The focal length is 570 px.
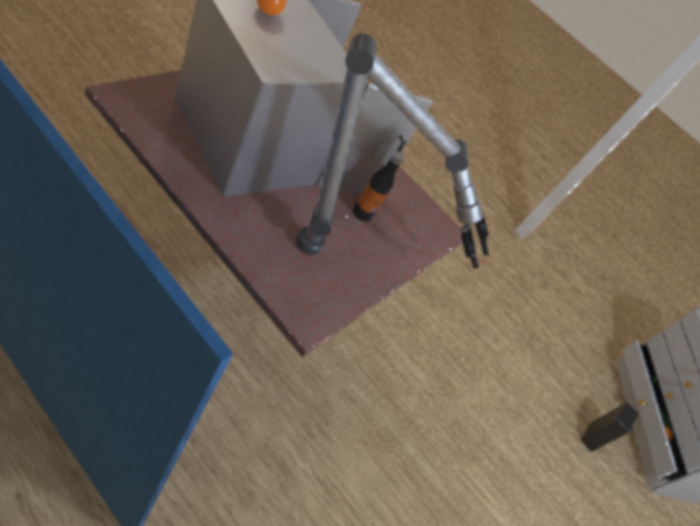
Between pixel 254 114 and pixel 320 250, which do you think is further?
pixel 320 250

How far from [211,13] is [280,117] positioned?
28.8 cm

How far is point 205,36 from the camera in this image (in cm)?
131.2

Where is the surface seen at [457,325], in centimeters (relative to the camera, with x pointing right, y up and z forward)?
(44.4, -25.7, 234.2)

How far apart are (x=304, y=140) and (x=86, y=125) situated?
125.1cm

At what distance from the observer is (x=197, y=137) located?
1461mm

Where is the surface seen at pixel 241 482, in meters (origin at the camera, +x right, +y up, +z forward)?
(-0.306, -0.621, 1.677)

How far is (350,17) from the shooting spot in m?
1.532

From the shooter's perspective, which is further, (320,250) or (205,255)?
(205,255)

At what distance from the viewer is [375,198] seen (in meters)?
1.472

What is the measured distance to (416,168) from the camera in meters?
2.863

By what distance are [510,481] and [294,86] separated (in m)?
1.563

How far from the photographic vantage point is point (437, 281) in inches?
96.29

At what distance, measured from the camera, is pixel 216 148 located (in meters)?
1.379

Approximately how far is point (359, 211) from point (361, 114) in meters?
0.279

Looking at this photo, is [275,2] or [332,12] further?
[332,12]

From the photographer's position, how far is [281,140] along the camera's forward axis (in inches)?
52.08
